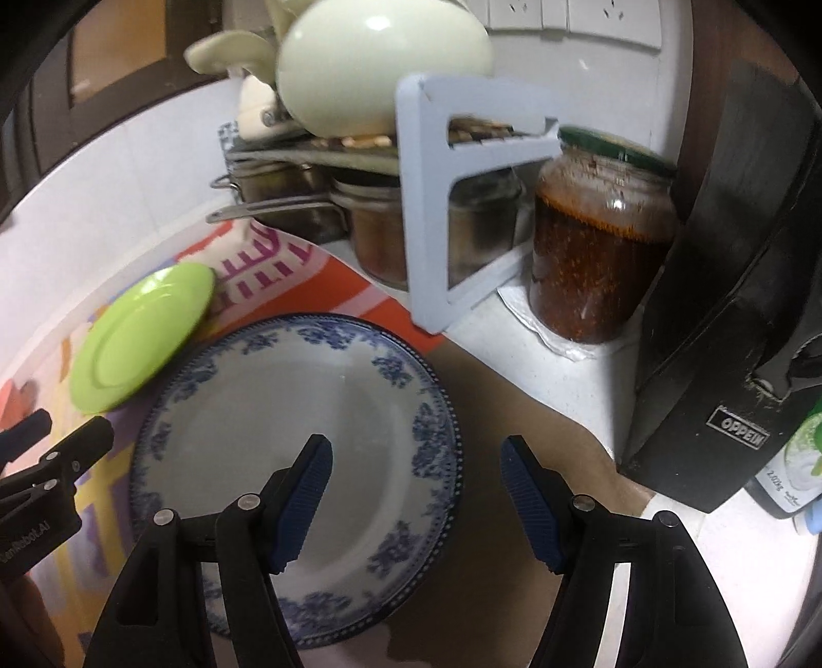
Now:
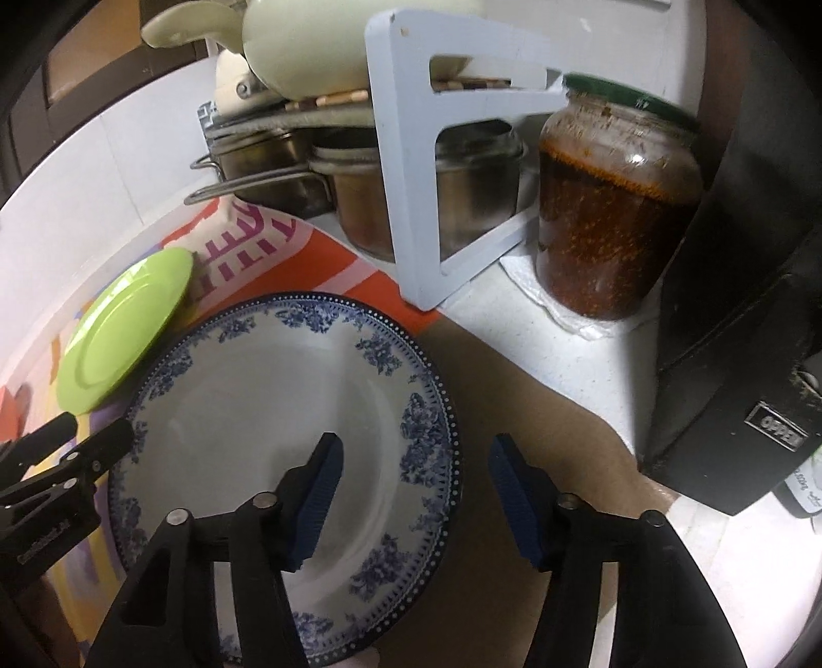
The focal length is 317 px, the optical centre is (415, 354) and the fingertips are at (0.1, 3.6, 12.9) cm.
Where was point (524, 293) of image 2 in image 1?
[518, 319]
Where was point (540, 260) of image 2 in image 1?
[533, 290]
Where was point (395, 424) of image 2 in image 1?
[407, 429]
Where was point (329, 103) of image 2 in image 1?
[356, 146]
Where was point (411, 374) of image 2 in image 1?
[421, 387]
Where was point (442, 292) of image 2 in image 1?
[447, 318]
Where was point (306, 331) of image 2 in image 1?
[326, 348]
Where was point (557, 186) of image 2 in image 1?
[548, 227]
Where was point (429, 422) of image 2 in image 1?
[436, 427]
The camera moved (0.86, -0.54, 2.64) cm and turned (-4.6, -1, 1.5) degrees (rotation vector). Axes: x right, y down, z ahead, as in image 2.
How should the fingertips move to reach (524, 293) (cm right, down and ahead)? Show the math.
Match in image 1: (518, 319)
Lens distortion: small
With the camera's turn undone = (518, 319) rotated by (4.6, 1, -1.5) degrees = (524, 290)
Disparity in y = 290 − 293 = -3 px, too small to triangulate
Depth ≈ 20.0 cm
Right of the camera ≈ 7.3 cm
Down from the camera ≈ -4.1 cm
From the fingertips = (right, down, depth) − fingertips = (7.3, -4.1, 20.0) − (0.1, 3.6, 12.9) = (7.2, -7.7, 7.1) cm
Between the fingers? no
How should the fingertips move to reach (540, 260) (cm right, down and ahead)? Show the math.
Match in image 1: (533, 290)
Lens distortion: small
With the camera's turn undone = (533, 290) rotated by (4.6, 1, -1.5) degrees = (540, 259)
Disparity in y = 259 − 260 = -1 px, too small to triangulate
Depth ≈ 19.2 cm
Right of the camera ≈ 8.2 cm
Down from the camera ≈ -6.2 cm
From the fingertips = (right, down, depth) − fingertips = (8.2, -6.2, 19.2) − (0.1, 3.6, 12.9) = (8.1, -9.8, 6.3) cm
Between the fingers? no
